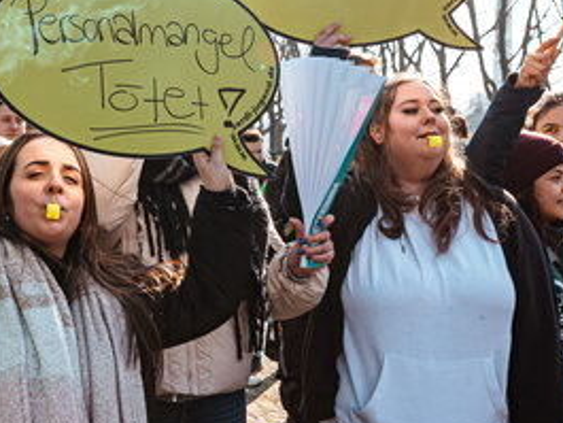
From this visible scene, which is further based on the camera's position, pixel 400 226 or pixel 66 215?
pixel 400 226

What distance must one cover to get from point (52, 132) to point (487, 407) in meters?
1.49

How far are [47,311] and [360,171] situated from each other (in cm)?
124

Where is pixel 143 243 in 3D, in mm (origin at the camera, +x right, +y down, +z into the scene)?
(-452, 103, 3278)

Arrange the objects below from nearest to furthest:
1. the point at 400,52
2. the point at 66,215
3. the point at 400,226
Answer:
the point at 66,215
the point at 400,226
the point at 400,52

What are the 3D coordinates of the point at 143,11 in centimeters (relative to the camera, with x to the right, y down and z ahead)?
(-36, -52, 256)

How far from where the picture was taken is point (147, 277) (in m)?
2.66

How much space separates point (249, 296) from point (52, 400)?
66 centimetres

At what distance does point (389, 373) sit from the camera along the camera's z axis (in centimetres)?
296

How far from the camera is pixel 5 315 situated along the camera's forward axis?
2308mm

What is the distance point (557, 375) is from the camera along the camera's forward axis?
3138 mm

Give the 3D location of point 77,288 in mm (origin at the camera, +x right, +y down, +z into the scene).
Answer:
(-510, 190, 2502)

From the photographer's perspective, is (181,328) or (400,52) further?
(400,52)

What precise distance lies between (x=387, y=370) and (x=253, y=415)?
4554 mm

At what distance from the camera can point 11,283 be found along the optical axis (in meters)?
2.36

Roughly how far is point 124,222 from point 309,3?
0.92m

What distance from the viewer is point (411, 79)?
3.29 m

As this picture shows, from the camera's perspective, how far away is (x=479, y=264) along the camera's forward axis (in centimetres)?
306

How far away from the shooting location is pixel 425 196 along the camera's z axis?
10.3ft

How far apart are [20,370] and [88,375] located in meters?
0.21

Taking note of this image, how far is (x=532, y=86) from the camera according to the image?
3279mm

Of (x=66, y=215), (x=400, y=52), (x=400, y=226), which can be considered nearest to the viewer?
(x=66, y=215)
